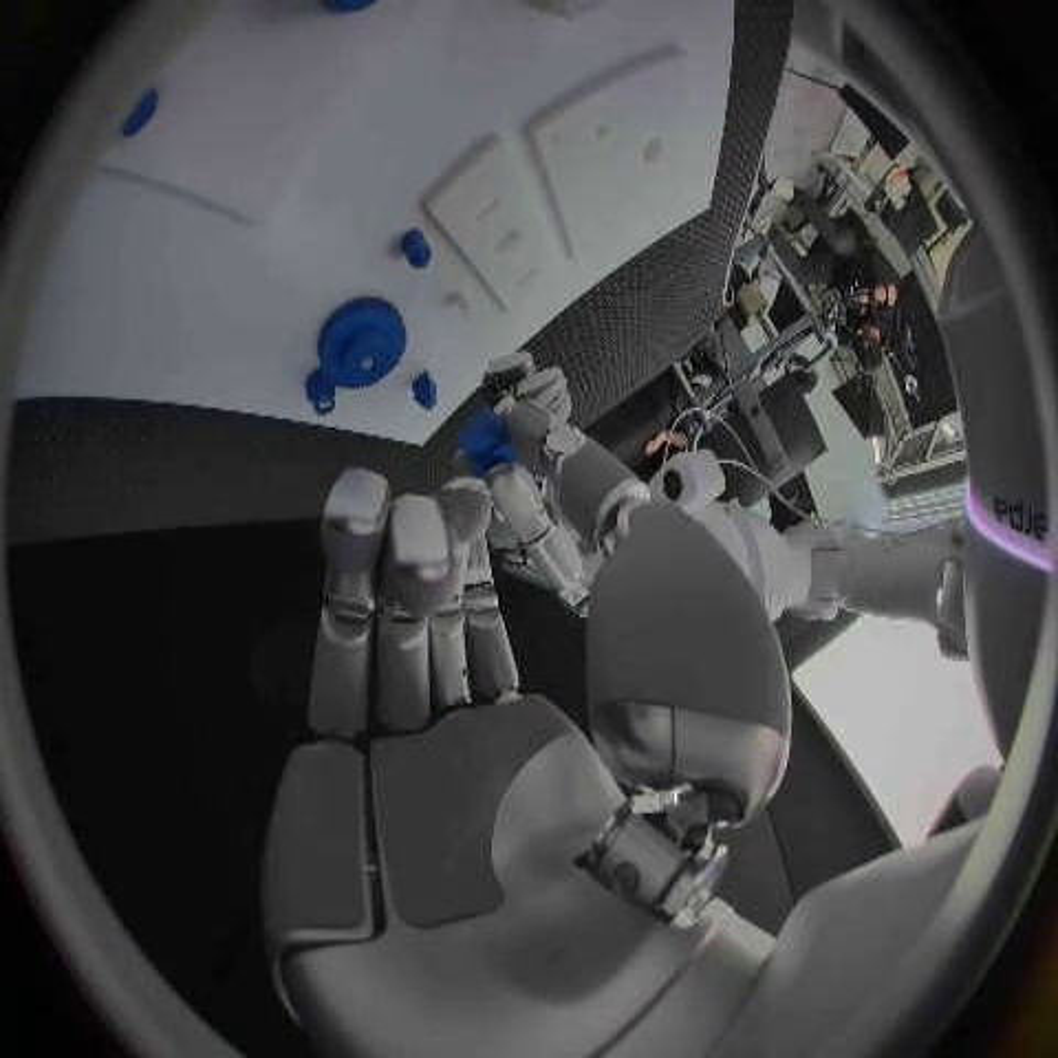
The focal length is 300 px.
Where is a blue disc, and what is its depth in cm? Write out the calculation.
Location: (362, 340)
Edge pixels: (362, 298), (362, 386)
Size in the image = 386 − 298 = 88 px
Physical size ≈ 4.9 cm
Distance from the camera = focal length × physical size / size in the image = 300 × 4.9 / 88 = 16.7 cm
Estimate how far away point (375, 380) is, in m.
0.186
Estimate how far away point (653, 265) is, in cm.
25.2
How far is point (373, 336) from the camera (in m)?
0.155
